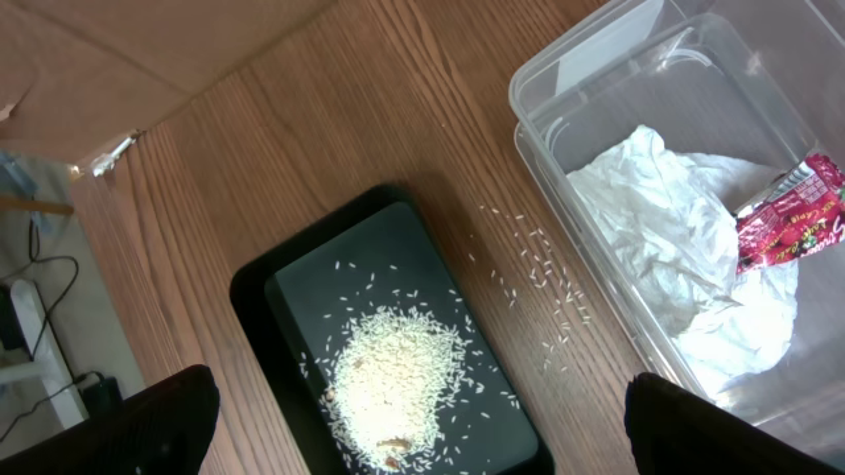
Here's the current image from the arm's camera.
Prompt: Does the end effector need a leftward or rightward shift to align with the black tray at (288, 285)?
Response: I'd say left.

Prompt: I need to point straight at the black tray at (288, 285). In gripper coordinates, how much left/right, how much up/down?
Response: Go 12.9 centimetres to the left and 14.8 centimetres down.

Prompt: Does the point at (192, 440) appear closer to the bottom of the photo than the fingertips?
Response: Yes.

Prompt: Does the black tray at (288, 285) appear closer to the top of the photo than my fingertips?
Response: Yes.

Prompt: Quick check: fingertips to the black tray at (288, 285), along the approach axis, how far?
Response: About 27.7 centimetres.

